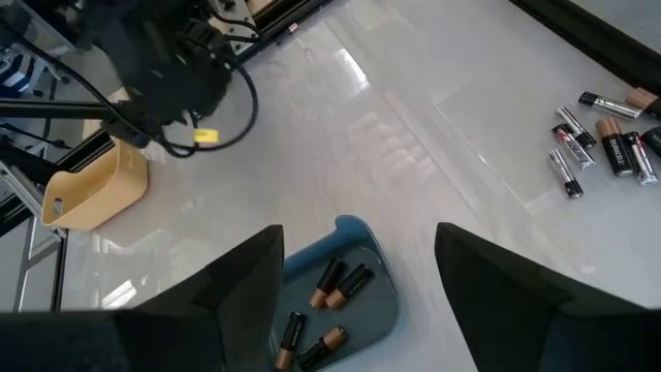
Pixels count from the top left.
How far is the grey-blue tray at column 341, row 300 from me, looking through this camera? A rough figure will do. 30 centimeters
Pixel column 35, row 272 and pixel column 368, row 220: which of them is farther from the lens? pixel column 35, row 272
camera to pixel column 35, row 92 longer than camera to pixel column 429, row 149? yes
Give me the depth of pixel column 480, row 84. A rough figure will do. 35 centimeters
